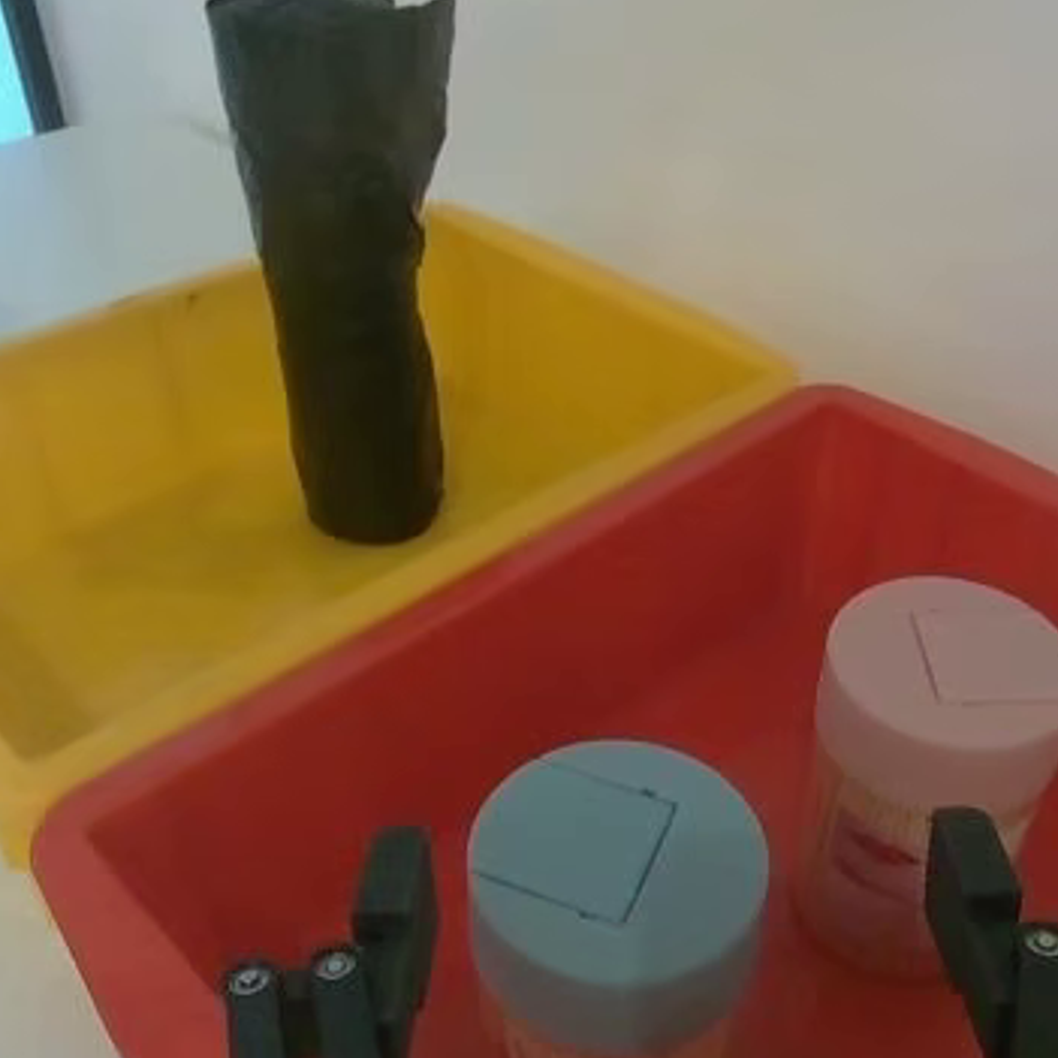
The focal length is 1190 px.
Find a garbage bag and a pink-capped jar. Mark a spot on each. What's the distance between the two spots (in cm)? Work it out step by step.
Garbage bag: pixel (333, 73), depth: about 28.4 cm
Pink-capped jar: pixel (947, 688), depth: about 21.9 cm
Difference in the image plane: about 19.2 cm
Depth difference = 28.4 - 21.9 = 6.5 cm
Total distance = sqrt(difference in the image plane^2 + depth difference^2) = sqrt(19.2^2 + 6.5^2) = 20.3 cm
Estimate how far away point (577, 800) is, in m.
0.194
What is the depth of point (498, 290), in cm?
40.4
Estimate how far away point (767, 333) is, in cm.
41.8
